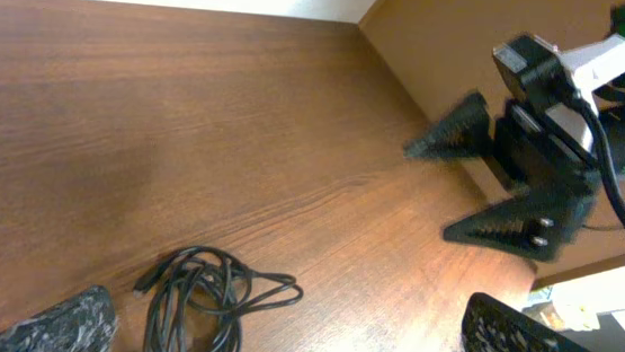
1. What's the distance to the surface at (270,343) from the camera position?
0.410m.
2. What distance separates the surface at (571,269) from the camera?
0.873m.
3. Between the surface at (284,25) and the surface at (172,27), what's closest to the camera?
The surface at (172,27).
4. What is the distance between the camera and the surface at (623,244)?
0.799m.
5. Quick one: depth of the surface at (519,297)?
0.801m.
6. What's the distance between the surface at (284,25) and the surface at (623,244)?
0.867m.
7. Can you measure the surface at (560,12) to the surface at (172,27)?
0.778m.
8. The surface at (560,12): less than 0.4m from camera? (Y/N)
N.
